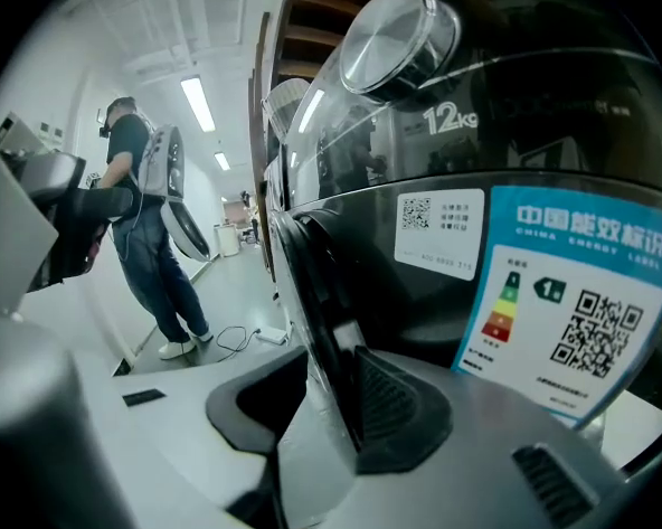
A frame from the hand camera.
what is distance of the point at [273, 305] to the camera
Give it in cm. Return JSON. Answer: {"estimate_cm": 140.2}
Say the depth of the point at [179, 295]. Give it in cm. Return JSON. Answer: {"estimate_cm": 84.9}
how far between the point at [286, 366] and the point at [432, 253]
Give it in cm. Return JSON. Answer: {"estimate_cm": 8.7}
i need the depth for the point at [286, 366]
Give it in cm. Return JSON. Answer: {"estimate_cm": 7.5}
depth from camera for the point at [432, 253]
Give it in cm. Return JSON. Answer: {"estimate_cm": 6.7}
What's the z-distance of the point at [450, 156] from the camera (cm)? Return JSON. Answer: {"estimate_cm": 4.8}
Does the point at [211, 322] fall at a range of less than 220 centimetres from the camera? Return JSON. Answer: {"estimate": true}
